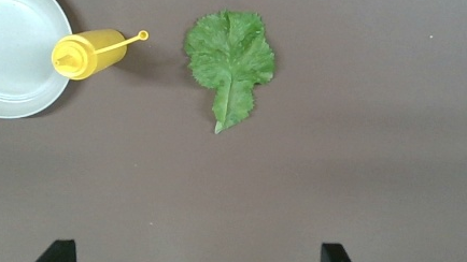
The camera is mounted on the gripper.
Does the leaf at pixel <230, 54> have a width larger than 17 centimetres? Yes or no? No.
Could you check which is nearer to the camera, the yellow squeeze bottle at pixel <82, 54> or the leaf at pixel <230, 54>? yellow squeeze bottle
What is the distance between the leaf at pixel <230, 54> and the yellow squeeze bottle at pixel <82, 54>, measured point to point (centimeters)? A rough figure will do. 20
